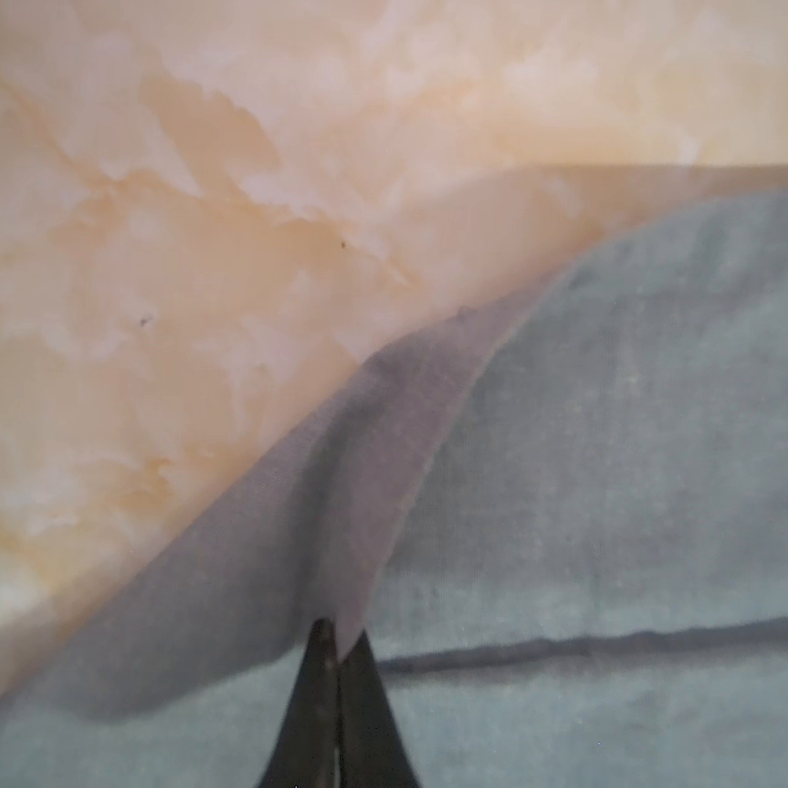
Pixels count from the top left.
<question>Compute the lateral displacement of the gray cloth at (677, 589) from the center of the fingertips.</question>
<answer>7.5 centimeters to the right</answer>
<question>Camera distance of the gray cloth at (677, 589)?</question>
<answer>9.5 centimeters</answer>
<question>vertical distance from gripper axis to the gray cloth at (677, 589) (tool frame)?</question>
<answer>1.0 centimeters up</answer>
